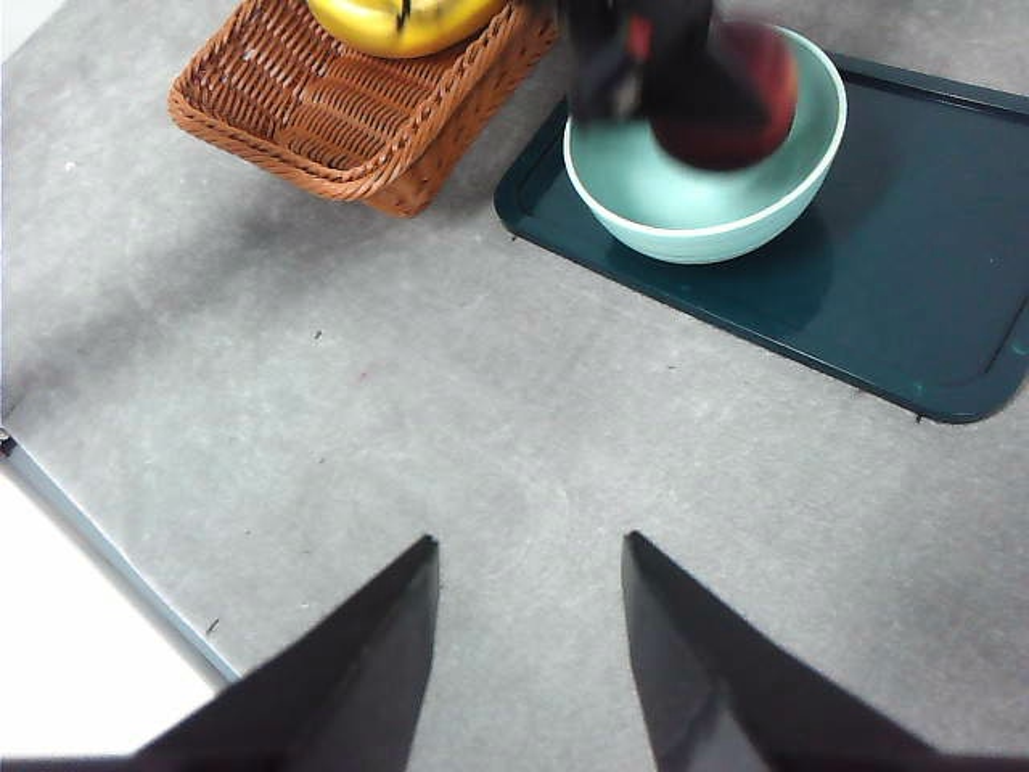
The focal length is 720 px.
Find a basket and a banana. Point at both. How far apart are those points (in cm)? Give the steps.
Basket: pixel (356, 127), depth ≈ 45.6 cm
Banana: pixel (380, 28), depth ≈ 43.1 cm
Gap in the image plane ≈ 5.4 cm
Depth gap = 45.6 - 43.1 = 2.5 cm
Distance = √(gap in the image plane² + depth gap²) = √(5.4² + 2.5²) = 6.0 cm
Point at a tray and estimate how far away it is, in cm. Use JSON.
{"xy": [894, 288], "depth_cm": 31.9}
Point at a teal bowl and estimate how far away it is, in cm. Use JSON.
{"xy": [680, 213], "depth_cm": 36.0}
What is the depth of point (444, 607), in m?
0.317
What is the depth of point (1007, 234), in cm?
31.5
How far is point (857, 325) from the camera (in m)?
0.316
